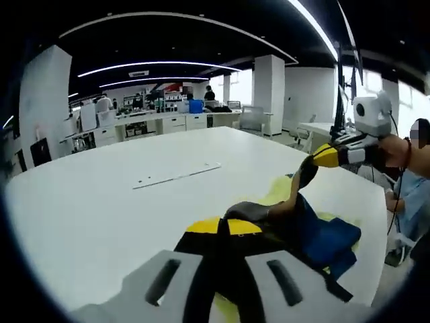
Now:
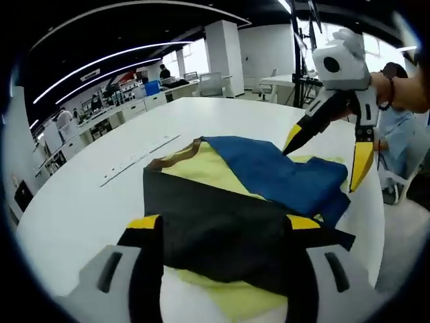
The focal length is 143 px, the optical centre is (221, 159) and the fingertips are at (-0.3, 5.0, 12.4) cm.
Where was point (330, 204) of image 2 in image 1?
[339, 260]
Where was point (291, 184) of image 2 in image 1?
[312, 237]
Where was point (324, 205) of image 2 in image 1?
[334, 260]
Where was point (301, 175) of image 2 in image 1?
[323, 232]
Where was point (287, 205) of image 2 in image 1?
[305, 255]
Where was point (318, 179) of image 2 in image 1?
[336, 237]
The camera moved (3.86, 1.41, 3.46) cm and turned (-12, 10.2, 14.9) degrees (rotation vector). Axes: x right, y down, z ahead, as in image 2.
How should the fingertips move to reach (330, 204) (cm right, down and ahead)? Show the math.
Same point in image 1: (339, 260)
Lens distortion: too large to triangulate
Estimated depth ~ 15.1 cm
Right of the camera ~ 15.4 cm
Down from the camera ~ 6.4 cm
Offset = (right, down, depth) - fingertips = (15.4, 6.4, 15.1) - (-0.3, 5.0, 12.4) = (15.7, 1.4, 2.7) cm
Between the fingers? no
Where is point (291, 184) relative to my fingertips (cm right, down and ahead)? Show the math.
Same point in image 1: (312, 237)
Lens distortion: too large to triangulate
Estimated depth ~ 19.1 cm
Right of the camera ~ 10.3 cm
Down from the camera ~ 3.6 cm
Offset = (right, down, depth) - fingertips = (10.3, 3.6, 19.1) - (-0.3, 5.0, 12.4) = (10.6, -1.4, 6.7) cm
Between the fingers? no
